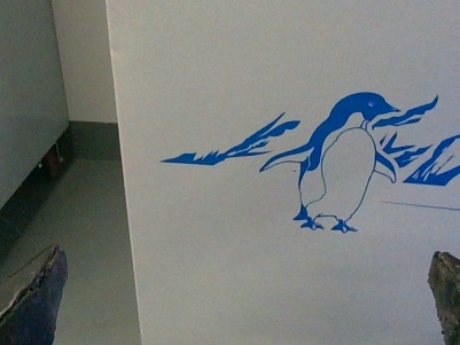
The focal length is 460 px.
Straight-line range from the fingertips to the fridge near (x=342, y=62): 0.240 meters.
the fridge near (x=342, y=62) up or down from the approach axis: Down.
